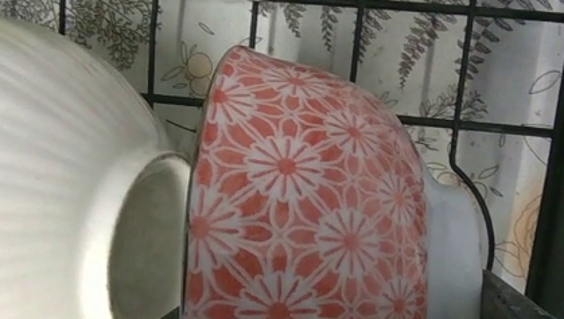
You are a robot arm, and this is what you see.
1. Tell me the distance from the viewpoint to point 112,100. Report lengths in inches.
Roughly 6.3in.
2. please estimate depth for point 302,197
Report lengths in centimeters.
Its depth is about 9.6cm.
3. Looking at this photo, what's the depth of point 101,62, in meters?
About 0.171m from the camera.
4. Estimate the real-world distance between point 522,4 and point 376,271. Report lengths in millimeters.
Around 146mm, point to point.
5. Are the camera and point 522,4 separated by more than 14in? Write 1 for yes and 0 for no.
0
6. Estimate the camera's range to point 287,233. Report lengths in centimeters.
Maybe 9.4cm.
